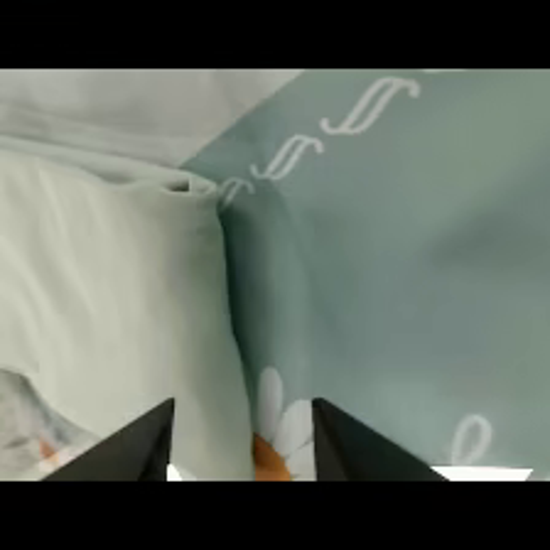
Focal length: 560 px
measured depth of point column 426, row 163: 149 mm
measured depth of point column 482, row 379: 160 mm
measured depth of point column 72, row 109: 261 mm
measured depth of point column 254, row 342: 231 mm
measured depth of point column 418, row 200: 155 mm
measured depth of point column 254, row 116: 187 mm
